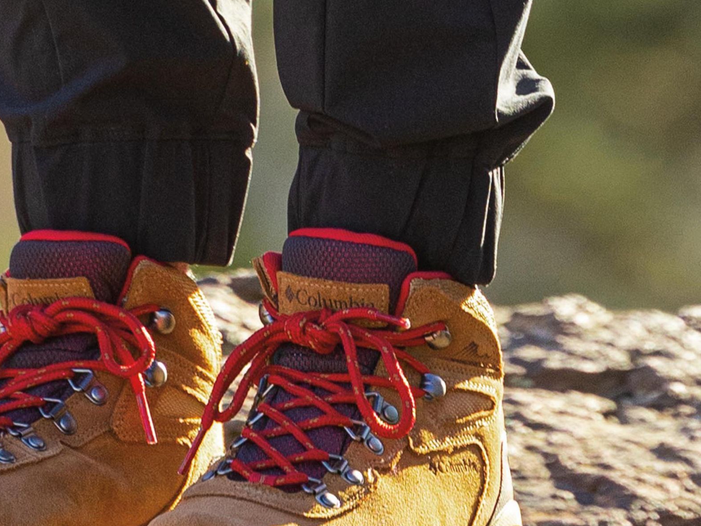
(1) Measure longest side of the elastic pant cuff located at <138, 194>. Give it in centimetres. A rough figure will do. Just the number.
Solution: 13
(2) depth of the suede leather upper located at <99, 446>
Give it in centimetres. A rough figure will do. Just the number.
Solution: 112
